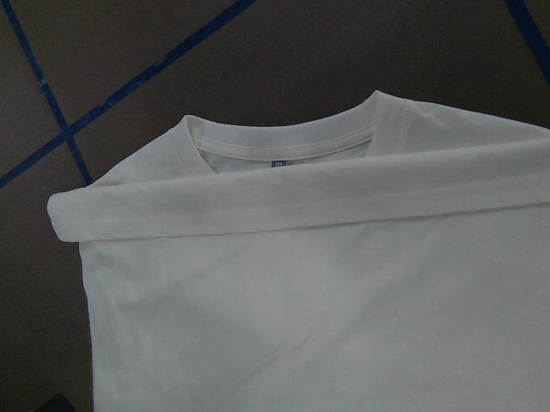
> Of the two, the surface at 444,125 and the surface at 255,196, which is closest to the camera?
That's the surface at 444,125.
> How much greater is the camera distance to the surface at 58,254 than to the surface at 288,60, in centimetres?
By about 9.8cm.
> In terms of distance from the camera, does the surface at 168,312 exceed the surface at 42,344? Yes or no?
no
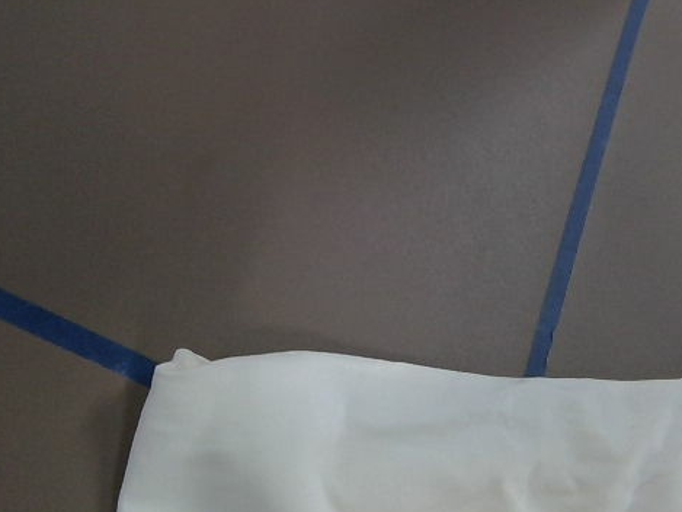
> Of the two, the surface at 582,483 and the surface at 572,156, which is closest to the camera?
That's the surface at 582,483.
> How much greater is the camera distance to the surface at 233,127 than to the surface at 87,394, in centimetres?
By about 4.5cm.
